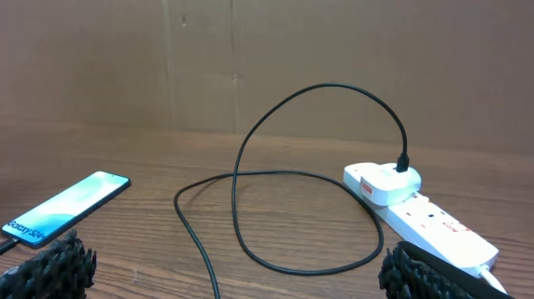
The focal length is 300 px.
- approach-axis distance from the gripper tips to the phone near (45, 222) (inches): 9
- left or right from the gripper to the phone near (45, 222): left
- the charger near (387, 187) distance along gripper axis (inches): 9
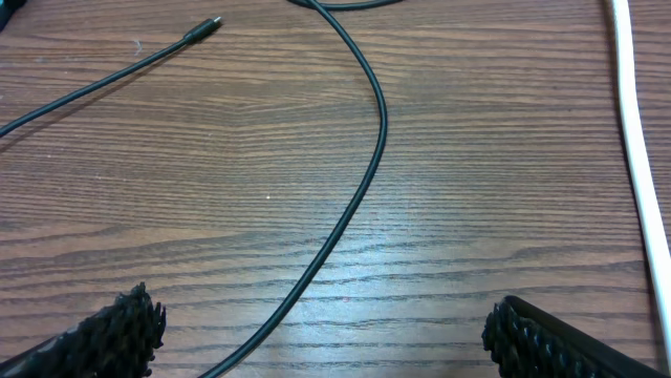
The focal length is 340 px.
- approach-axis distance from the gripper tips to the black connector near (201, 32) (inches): 8
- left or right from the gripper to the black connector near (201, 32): left
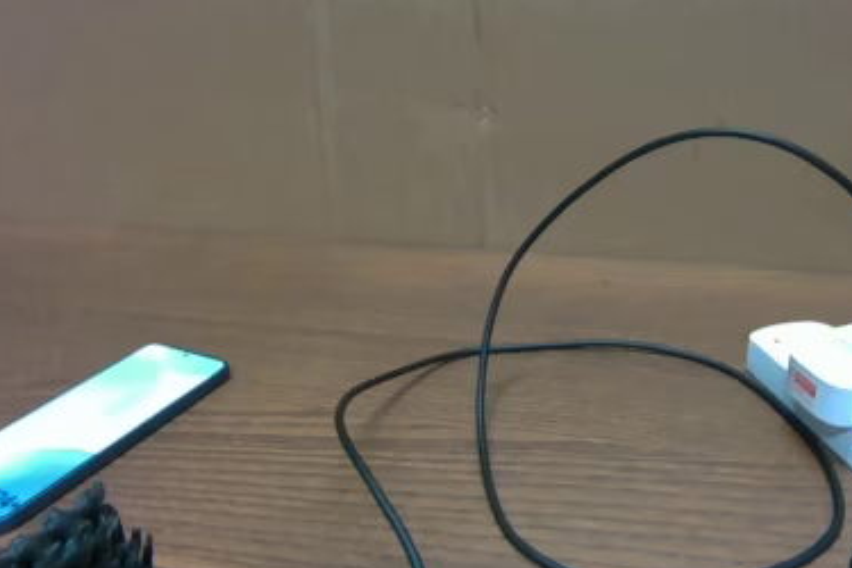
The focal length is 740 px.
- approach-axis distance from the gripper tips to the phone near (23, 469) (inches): 9
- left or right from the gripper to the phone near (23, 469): left
